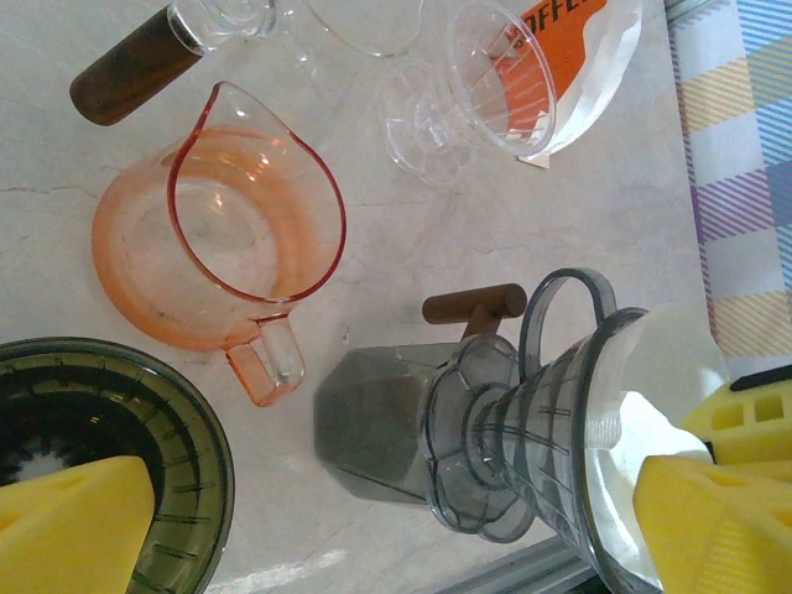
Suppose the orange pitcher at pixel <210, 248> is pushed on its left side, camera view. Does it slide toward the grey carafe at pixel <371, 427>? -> yes
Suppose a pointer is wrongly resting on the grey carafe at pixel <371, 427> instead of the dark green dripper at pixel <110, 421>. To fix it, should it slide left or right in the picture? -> left
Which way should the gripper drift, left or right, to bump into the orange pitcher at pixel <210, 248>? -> left
